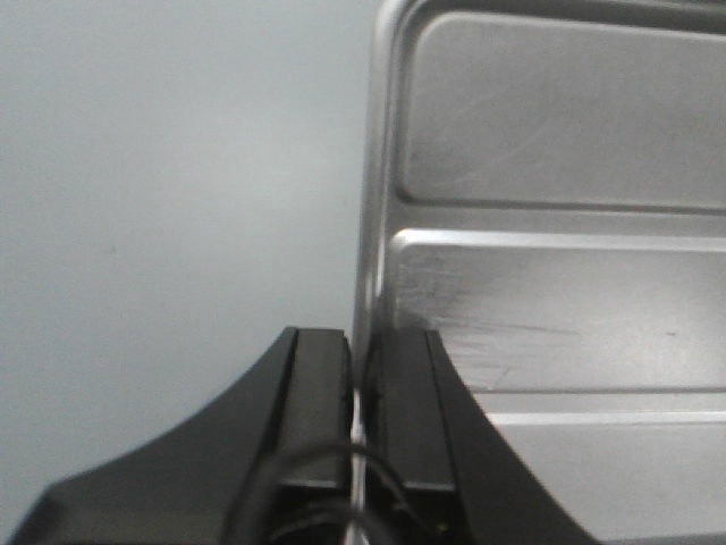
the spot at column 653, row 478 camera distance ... 14.9 centimeters.
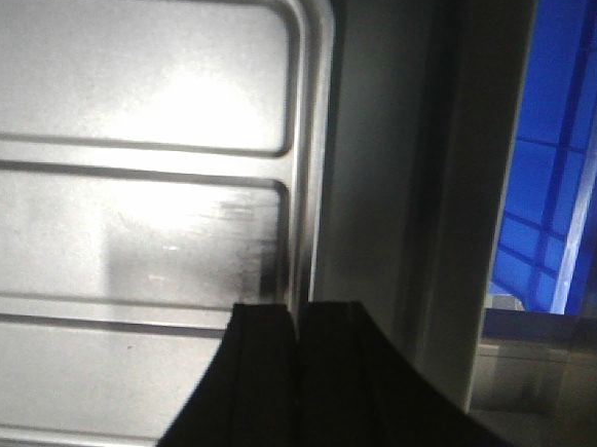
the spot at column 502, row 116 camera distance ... 12.3 centimeters.
